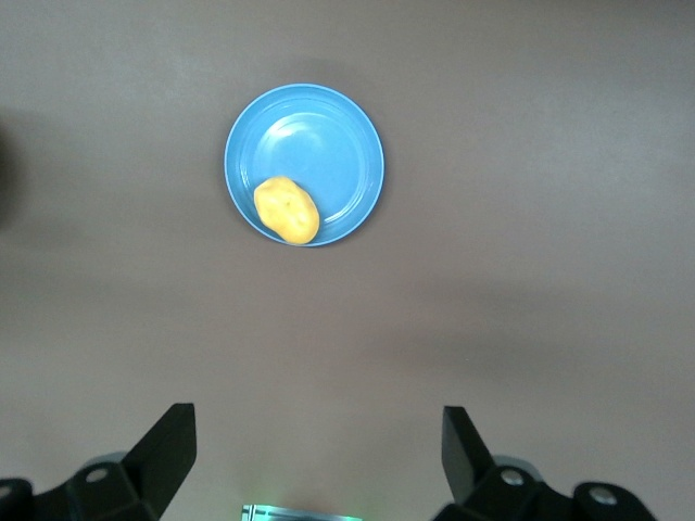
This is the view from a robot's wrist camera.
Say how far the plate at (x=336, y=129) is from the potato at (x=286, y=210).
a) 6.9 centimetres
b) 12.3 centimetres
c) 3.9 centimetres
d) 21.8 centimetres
b) 12.3 centimetres
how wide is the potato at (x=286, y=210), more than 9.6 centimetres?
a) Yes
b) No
b) No
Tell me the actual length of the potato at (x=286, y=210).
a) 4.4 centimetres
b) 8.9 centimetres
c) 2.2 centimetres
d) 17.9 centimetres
b) 8.9 centimetres
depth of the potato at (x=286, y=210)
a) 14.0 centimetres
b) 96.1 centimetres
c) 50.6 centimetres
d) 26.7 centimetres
c) 50.6 centimetres
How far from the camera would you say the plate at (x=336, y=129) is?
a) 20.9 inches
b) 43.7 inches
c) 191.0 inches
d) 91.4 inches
a) 20.9 inches
